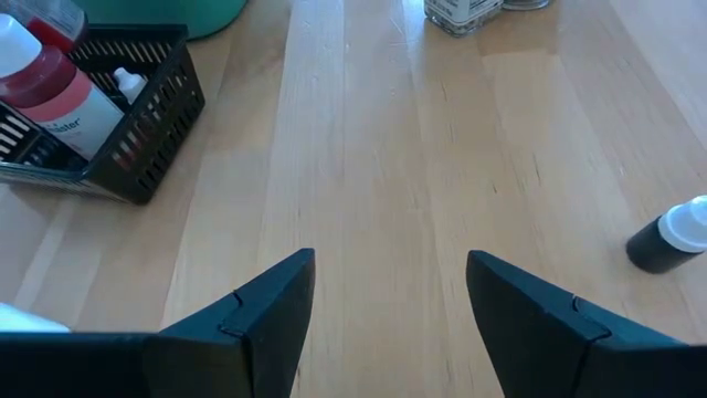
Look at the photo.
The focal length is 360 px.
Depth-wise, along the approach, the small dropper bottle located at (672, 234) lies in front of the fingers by 2.8 cm.
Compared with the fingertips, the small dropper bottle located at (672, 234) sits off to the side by 11.1 cm to the right.
